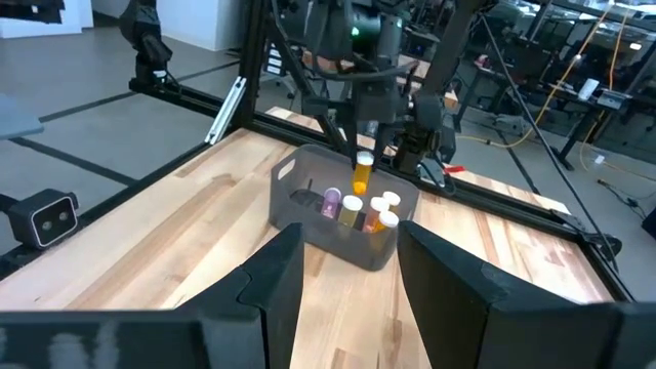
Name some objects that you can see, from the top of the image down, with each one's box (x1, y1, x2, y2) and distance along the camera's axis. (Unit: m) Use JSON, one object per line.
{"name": "gray plastic bin", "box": [269, 145, 419, 271], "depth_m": 0.545}
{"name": "purple bottle", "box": [321, 188, 341, 218], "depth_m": 0.524}
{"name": "black camera", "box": [0, 189, 79, 249], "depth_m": 0.327}
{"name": "yellow bottle", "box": [338, 196, 363, 228], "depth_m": 0.446}
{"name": "yellow bottle", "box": [377, 211, 400, 232], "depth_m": 0.431}

